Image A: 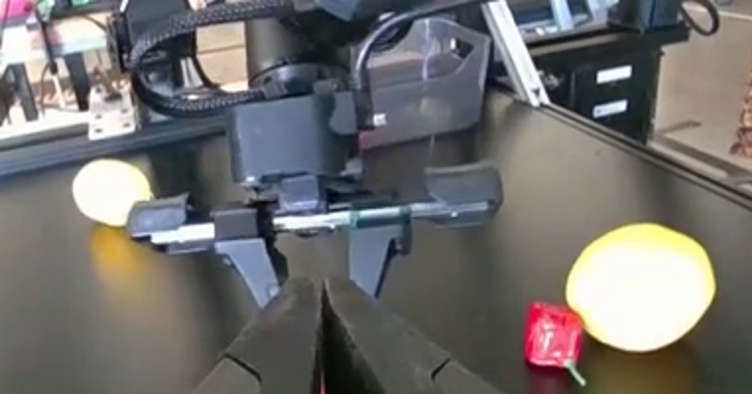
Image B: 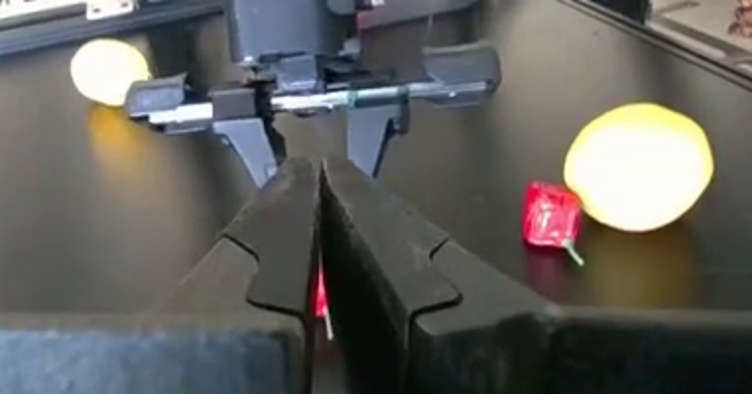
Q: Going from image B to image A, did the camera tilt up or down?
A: Up.
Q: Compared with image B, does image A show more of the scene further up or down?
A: Up.
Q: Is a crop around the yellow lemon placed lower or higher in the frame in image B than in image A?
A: Higher.
